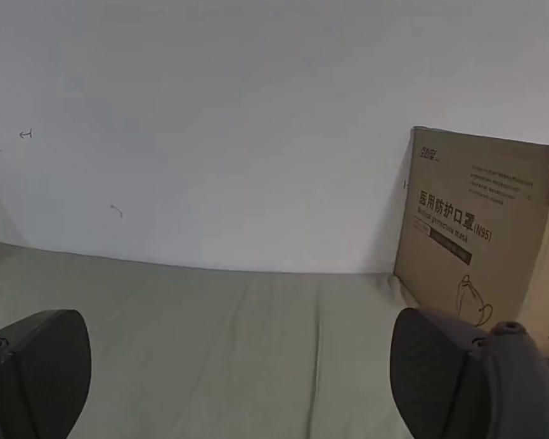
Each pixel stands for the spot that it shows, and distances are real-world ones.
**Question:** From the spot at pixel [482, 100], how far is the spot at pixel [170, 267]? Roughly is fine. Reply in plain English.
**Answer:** A straight line from the spot at pixel [482, 100] to the spot at pixel [170, 267] would be 1163 mm long.

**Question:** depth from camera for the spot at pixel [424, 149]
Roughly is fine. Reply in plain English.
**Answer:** From the lens, the spot at pixel [424, 149] is about 1024 mm away.

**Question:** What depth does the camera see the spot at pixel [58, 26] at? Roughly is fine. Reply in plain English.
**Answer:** By my estimate, the spot at pixel [58, 26] is 864 mm from the camera.

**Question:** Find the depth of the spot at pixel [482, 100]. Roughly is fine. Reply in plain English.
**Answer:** The camera sees the spot at pixel [482, 100] at a depth of 1049 mm.

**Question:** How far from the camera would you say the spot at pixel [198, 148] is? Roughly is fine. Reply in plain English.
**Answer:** The range from the camera to the spot at pixel [198, 148] is 1028 mm.

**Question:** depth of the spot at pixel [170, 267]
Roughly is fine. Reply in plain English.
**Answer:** The camera depth at the spot at pixel [170, 267] is 1095 mm.

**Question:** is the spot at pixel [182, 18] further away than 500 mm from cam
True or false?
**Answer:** True.

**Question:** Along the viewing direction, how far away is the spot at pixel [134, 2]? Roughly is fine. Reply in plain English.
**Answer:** The distance from the camera to the spot at pixel [134, 2] is 875 mm.

